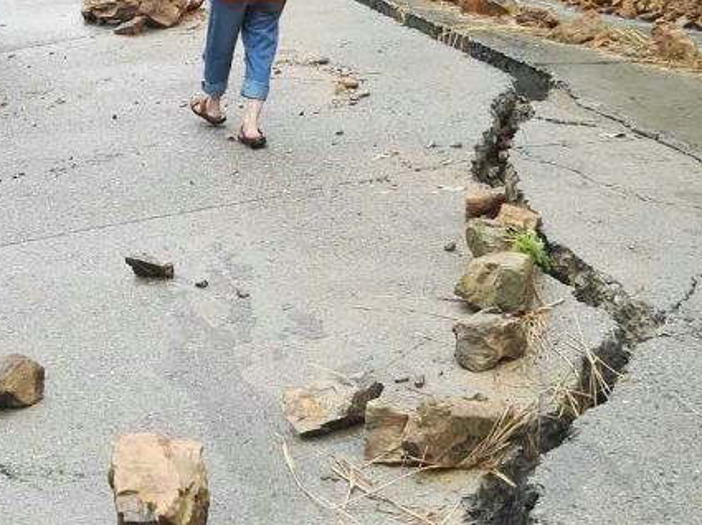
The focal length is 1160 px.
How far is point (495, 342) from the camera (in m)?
3.668
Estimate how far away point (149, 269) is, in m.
4.555
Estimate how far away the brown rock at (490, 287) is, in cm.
402.7
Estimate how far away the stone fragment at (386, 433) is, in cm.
329.7
